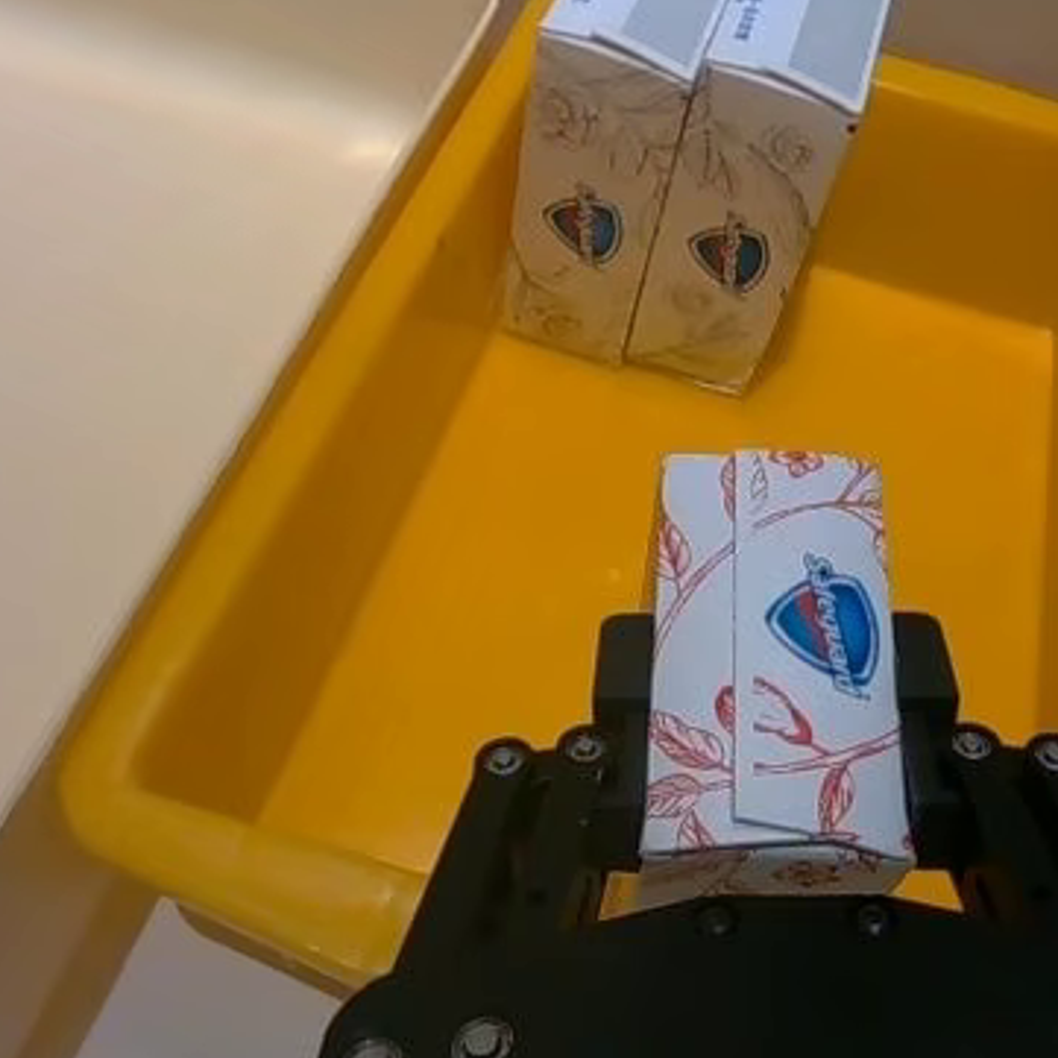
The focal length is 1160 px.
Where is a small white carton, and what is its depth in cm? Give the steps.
Position in the image: (625, 30)
Endpoints: (530, 103), (675, 147)
Span in the image = sqrt((675 - 530)^2 + (147 - 103)^2) = 152 px
Real span ≈ 3.4 cm
Distance = focal length * real span / span in the image = 1160 * 3.4 / 152 = 25.9 cm
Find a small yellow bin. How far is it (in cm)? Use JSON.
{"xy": [385, 596], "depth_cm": 26.5}
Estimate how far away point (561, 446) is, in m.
0.298
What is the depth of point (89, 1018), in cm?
20.7
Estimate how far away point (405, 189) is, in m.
0.245
